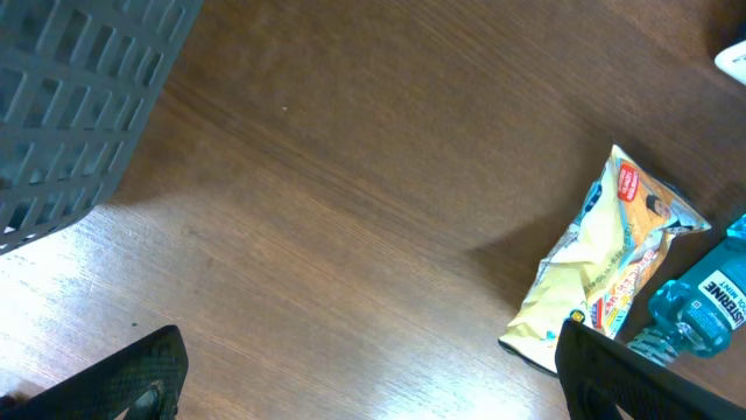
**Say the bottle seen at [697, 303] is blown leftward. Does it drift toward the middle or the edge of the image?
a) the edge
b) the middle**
b)

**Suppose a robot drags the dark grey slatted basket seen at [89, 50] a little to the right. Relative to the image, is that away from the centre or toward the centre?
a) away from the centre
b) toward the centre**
b)

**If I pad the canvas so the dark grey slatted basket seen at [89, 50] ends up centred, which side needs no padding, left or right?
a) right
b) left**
a)

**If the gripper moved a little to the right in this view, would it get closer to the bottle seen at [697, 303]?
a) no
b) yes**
b)

